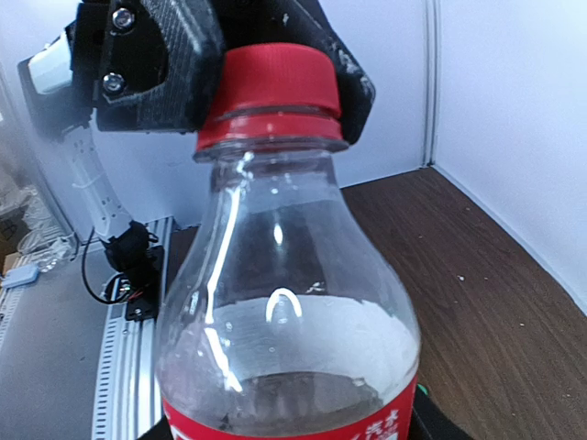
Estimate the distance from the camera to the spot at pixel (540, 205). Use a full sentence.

Seen from the camera, the spot at pixel (540, 205) lies at a depth of 47.6 centimeters.

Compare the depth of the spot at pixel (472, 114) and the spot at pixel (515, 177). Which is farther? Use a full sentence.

Out of the spot at pixel (472, 114) and the spot at pixel (515, 177), the one further from the camera is the spot at pixel (472, 114).

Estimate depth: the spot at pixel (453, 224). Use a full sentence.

The picture puts the spot at pixel (453, 224) at a depth of 60.3 centimeters.

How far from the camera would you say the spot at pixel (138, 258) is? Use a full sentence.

The range from the camera to the spot at pixel (138, 258) is 52.3 centimeters.

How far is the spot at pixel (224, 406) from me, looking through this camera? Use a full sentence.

The spot at pixel (224, 406) appears at a camera distance of 4.8 centimeters.

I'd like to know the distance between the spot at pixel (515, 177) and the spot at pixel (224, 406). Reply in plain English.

Straight-line distance, the spot at pixel (515, 177) to the spot at pixel (224, 406): 67.3 centimeters.

